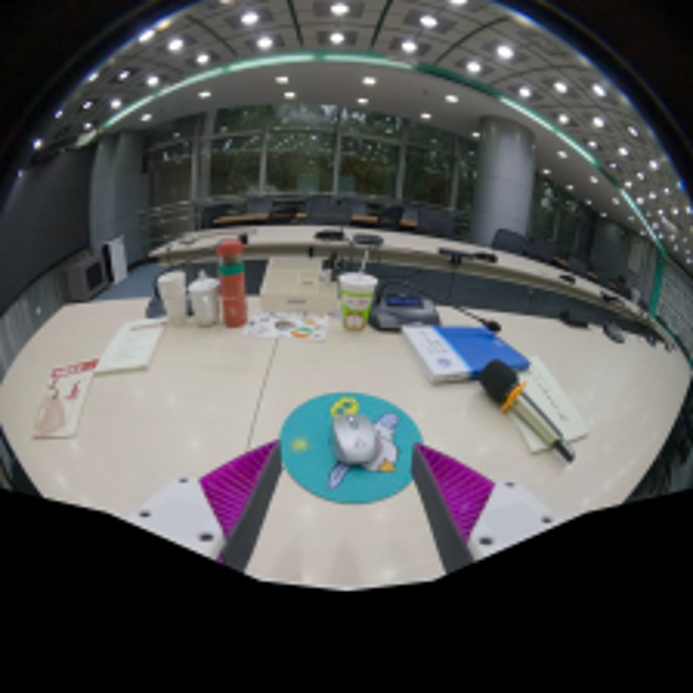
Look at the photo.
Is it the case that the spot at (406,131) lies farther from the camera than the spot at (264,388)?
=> yes
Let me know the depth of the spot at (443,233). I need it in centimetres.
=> 336 centimetres
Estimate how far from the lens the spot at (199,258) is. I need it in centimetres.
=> 163 centimetres
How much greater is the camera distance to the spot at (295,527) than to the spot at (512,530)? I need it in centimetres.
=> 21 centimetres
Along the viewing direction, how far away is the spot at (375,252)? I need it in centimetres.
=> 176 centimetres
